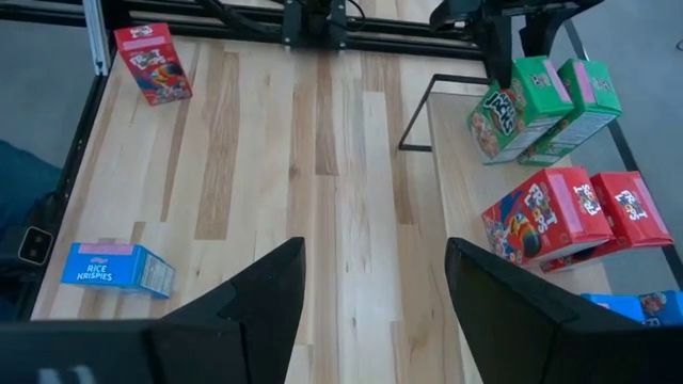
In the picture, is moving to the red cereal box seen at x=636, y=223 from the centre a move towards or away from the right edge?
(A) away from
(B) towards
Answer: B
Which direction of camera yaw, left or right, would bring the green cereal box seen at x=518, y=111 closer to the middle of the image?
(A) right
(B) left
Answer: A
